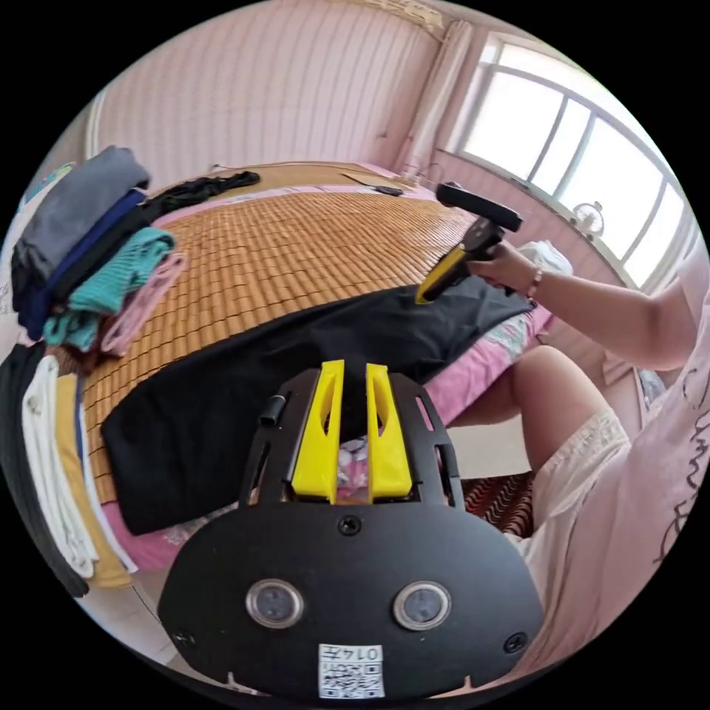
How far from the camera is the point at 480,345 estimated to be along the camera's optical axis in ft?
1.399

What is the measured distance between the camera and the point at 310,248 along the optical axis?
51.0 cm

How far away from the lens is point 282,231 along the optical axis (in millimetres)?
536

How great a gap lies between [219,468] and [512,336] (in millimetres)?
707

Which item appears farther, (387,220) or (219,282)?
(387,220)

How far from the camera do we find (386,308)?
1.350ft

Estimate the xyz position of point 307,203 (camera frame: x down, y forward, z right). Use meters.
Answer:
(-0.652, 0.692, -0.205)

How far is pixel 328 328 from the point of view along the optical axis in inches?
13.51

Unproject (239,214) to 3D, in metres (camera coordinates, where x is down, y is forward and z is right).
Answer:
(-0.541, 0.577, -0.434)

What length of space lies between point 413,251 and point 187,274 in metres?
0.651

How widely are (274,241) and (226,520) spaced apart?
0.630 m

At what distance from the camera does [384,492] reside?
61mm

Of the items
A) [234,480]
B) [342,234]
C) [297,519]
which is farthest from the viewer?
[342,234]

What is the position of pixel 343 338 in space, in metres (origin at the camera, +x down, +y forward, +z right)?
(-0.040, 0.342, -0.023)

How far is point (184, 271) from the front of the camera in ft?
1.263

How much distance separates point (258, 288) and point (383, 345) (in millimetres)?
283

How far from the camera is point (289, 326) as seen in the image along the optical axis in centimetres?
32.3

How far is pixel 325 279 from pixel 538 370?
56.2cm

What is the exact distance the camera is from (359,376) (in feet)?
0.998

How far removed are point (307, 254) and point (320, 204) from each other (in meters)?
0.419

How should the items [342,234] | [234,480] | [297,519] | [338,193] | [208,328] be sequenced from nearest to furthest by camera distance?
[297,519] < [234,480] < [208,328] < [342,234] < [338,193]

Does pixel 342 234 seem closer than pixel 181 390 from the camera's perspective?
No

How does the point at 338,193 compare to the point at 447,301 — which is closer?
the point at 447,301
